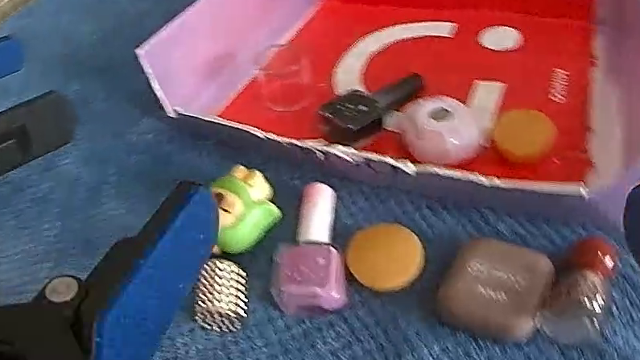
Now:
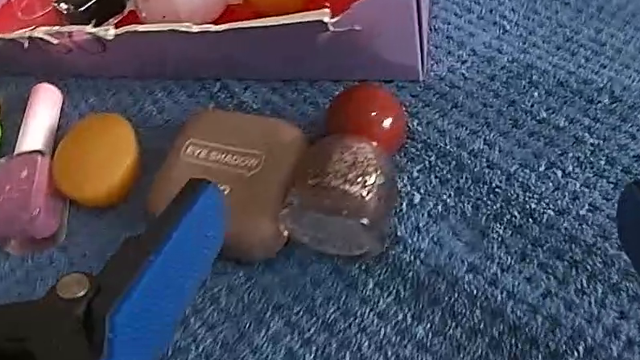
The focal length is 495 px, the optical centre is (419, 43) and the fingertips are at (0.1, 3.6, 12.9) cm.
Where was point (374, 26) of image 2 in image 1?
[609, 197]
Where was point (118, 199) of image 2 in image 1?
[400, 289]
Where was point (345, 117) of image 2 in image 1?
[586, 258]
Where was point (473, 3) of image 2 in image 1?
out of view
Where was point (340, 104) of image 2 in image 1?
[581, 248]
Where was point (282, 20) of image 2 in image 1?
[550, 187]
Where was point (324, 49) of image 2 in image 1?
[566, 205]
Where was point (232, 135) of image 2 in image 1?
[503, 259]
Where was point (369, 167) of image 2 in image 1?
[599, 292]
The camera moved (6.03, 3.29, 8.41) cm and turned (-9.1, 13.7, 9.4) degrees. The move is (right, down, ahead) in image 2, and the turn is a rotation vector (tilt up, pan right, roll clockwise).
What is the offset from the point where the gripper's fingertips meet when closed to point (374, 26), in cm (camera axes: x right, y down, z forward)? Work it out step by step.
Match in image 1: (609, 197)
Lens distortion: too large to triangulate
Estimated depth ≈ 16.5 cm
Right of the camera = (x − centre x) × depth / focal length = (374 − 419) × 16.5 / 495 = -1.5 cm
Down from the camera = (y − centre y) × depth / focal length = (26 − 43) × 16.5 / 495 = -0.6 cm
From the fingertips = (right, down, depth) − fingertips = (-1.5, -0.6, 16.5) − (0.1, 3.6, 12.9) = (-1.6, -4.2, 3.6) cm
Would the fingertips close on that exact spot? no
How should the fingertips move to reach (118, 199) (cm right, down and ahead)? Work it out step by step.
Match in image 1: (400, 289)
Lens distortion: too large to triangulate
Estimated depth ≈ 14.3 cm
Right of the camera ≈ -10.4 cm
Down from the camera ≈ 5.4 cm
From the fingertips = (right, down, depth) − fingertips = (-10.4, 5.4, 14.3) − (0.1, 3.6, 12.9) = (-10.5, 1.8, 1.4) cm
Would the fingertips close on that exact spot? no
